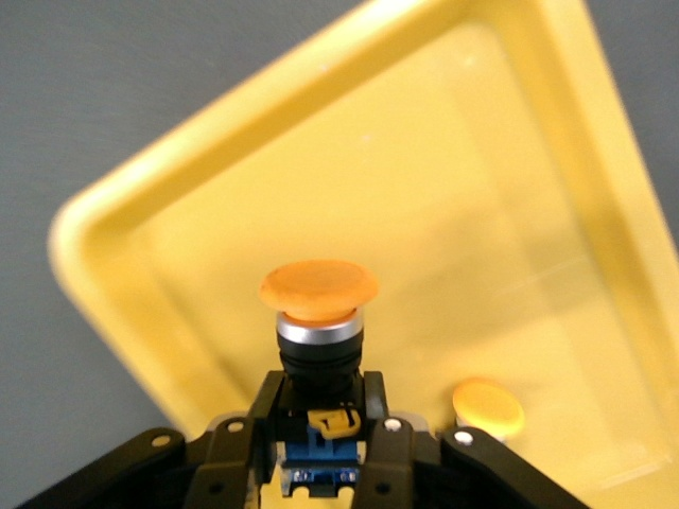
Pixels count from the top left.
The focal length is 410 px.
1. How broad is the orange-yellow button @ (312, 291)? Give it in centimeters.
3.8 cm
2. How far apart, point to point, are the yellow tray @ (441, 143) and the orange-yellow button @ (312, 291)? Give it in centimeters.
11.3 cm
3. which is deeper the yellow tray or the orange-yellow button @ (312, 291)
the yellow tray
